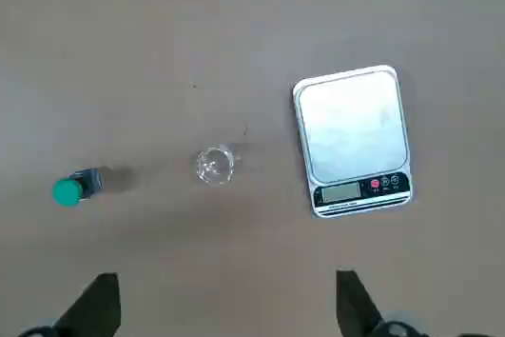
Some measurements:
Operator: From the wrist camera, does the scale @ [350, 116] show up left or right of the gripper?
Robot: right
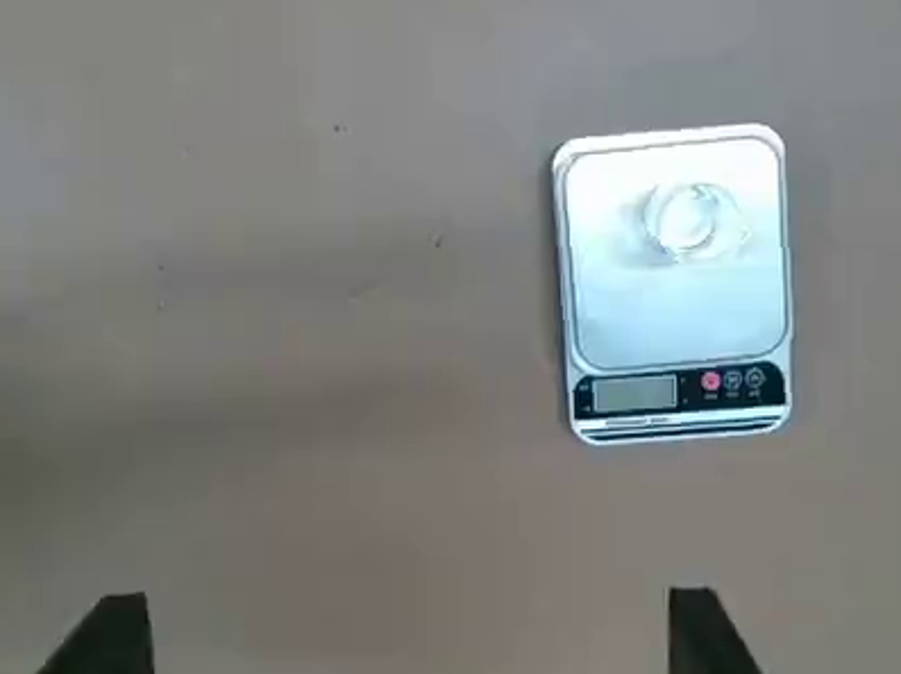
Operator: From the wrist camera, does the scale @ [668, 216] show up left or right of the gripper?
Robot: right
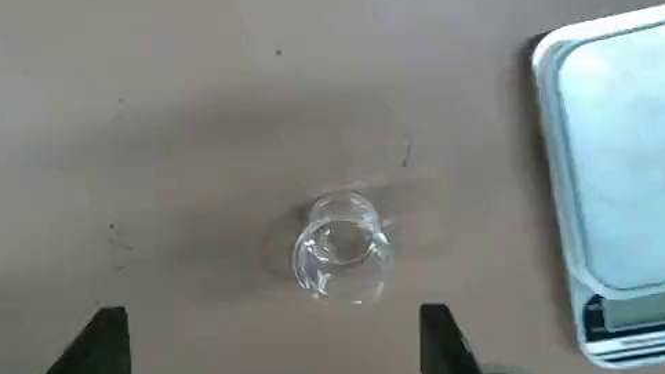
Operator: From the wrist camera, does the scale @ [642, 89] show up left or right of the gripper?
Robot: right
